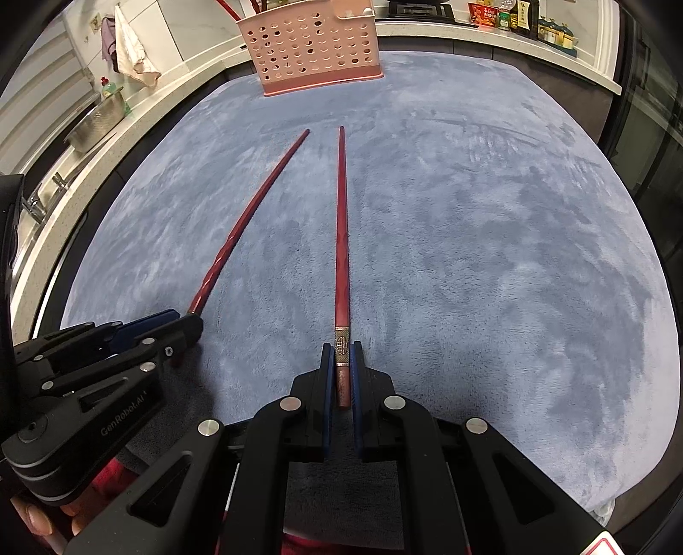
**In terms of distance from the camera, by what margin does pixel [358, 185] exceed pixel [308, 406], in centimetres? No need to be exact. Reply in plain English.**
Roughly 11 cm.

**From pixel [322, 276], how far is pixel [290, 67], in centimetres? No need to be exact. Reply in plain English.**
Roughly 34 cm in a straight line.

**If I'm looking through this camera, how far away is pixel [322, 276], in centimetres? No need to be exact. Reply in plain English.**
About 15 cm from the camera.

